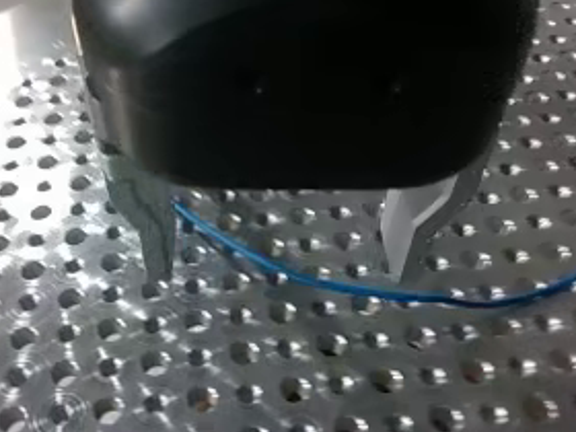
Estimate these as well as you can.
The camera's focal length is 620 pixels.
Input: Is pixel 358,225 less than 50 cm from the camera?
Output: yep
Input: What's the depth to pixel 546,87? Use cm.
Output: 29.5 cm
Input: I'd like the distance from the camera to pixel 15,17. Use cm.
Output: 32.7 cm
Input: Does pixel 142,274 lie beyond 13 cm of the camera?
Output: yep
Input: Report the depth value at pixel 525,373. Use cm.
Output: 19.9 cm
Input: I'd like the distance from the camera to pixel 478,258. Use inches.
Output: 9.0 in
